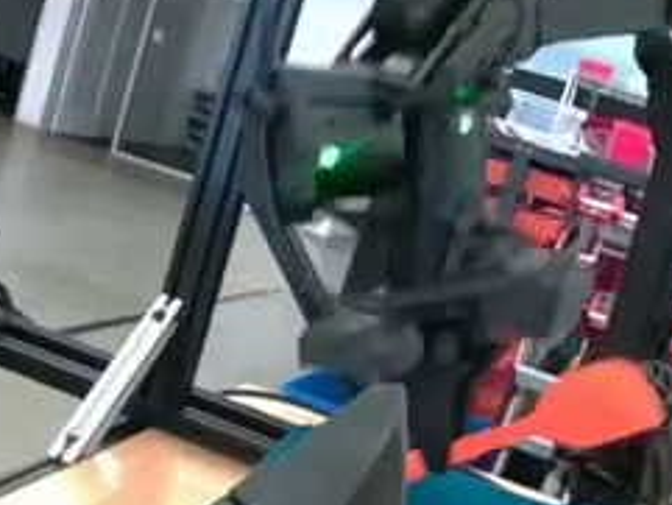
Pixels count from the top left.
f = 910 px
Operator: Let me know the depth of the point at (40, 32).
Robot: about 198.1 inches
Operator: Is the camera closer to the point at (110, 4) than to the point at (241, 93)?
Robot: nope
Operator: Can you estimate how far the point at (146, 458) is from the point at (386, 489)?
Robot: about 25.2 inches
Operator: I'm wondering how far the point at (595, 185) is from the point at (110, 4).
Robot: about 134.7 inches
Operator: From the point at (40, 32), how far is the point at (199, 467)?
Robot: about 187.1 inches
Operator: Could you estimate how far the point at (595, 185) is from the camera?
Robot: about 94.1 inches
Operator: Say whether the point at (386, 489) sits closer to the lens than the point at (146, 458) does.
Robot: yep
